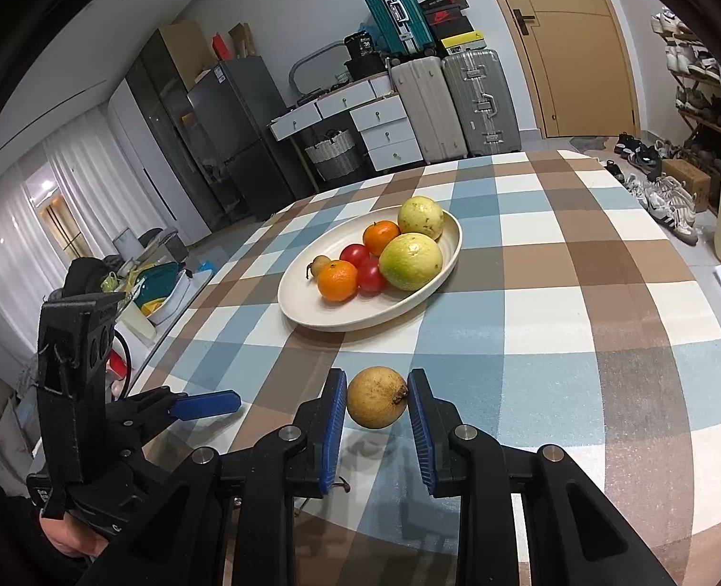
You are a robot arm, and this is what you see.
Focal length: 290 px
1. Estimate the distance from the camera to point 472,401. Tell me briefly.
Around 0.160 m.
2. Length of the straight line joining point 299,367 and point 520,107? Tell me briefly.
~2.301 m
3. What's the length of the vector from point 472,401 to point 311,309? Tell me briefly.
About 0.186 m, straight-line.
4. Quick one: depth of point 277,134? Tell me briefly.
Close to 1.837 m.
5. From the camera's point of view, which is nearer: point 621,351 or point 519,144? Tell me briefly.
Point 621,351 is the nearer one.
